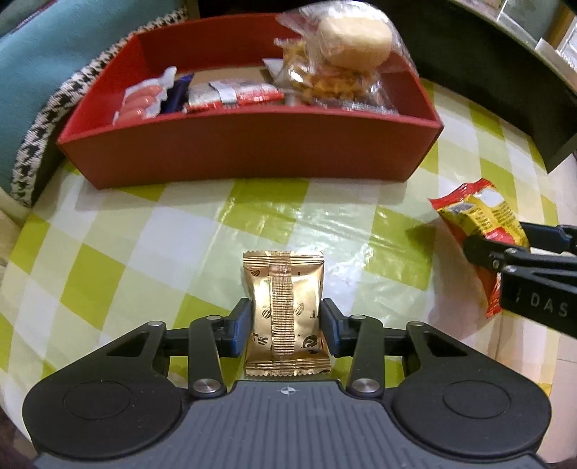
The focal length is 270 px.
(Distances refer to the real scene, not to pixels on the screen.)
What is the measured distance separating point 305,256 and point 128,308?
131 millimetres

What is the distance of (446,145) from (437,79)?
129 mm

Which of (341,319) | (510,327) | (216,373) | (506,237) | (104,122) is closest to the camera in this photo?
(216,373)

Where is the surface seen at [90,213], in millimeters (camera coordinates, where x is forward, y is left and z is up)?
(190, 173, 27)

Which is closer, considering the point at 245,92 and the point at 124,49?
the point at 245,92

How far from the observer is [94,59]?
17.0 cm

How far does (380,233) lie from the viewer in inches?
7.52

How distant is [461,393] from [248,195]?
182mm

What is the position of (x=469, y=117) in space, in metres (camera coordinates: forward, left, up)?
(0.251, -0.226, 0.157)

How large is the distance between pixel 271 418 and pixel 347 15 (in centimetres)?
23.3

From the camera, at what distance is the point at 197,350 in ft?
0.252

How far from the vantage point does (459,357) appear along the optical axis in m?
0.064

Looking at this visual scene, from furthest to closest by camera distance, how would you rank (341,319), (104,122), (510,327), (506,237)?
1. (104,122)
2. (510,327)
3. (506,237)
4. (341,319)

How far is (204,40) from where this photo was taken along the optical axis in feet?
0.757

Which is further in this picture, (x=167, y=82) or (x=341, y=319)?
(x=167, y=82)

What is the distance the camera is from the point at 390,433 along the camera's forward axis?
0.043 meters

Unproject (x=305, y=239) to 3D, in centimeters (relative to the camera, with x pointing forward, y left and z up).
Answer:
(18.8, -1.3, 0.3)

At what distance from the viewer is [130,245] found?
18.2 centimetres

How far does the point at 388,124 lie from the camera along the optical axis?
0.490 ft

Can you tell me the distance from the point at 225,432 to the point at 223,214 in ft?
0.537

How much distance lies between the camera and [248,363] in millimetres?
138

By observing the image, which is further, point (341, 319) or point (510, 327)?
point (510, 327)

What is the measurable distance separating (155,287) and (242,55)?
0.873ft
